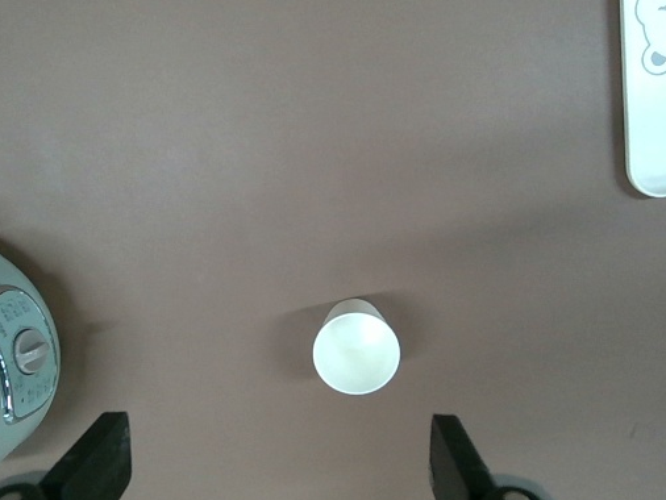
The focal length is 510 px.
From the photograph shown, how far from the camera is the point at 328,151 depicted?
50.4 cm

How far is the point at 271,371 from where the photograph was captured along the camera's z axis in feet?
1.78

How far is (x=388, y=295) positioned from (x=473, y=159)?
160mm

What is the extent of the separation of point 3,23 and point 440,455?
21.75 inches

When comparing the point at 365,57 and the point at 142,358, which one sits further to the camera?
the point at 142,358

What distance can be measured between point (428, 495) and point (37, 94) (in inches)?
23.25

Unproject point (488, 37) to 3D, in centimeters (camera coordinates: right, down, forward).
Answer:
(14.8, -20.3, 48.9)

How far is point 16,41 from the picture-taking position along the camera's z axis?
1.560 feet

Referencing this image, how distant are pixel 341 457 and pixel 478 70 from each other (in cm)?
42.8

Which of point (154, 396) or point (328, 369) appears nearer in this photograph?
point (328, 369)

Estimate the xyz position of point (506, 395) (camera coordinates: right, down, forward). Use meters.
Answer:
(0.186, 0.157, 0.555)

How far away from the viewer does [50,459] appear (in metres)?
0.56

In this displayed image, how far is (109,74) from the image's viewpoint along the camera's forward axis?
0.48 m

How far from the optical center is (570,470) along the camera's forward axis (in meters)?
0.57

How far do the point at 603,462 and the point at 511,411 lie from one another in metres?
0.12

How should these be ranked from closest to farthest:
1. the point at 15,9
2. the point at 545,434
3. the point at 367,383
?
the point at 367,383 → the point at 15,9 → the point at 545,434

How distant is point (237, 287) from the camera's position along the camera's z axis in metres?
0.53

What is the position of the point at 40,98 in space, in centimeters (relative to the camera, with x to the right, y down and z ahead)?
(-28.8, -14.9, 48.6)

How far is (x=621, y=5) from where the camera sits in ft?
1.59

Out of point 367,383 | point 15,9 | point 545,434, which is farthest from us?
point 545,434

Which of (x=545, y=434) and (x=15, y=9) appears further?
(x=545, y=434)

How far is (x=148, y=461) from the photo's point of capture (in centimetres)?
55.9

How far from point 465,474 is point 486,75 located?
0.45 m
